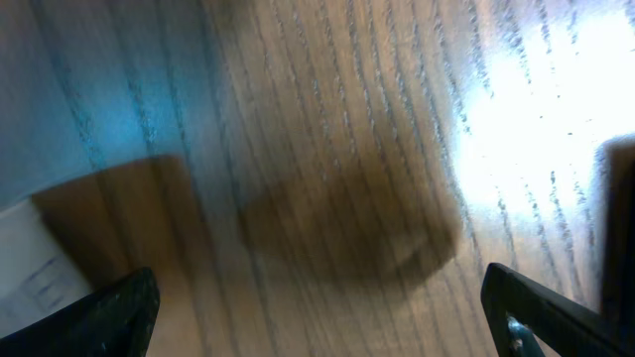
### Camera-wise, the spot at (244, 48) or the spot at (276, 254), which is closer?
spot at (244, 48)

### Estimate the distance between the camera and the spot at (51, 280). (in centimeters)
13.5

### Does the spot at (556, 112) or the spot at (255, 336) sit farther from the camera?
spot at (255, 336)

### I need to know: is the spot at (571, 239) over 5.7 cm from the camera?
yes

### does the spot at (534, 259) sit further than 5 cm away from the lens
yes

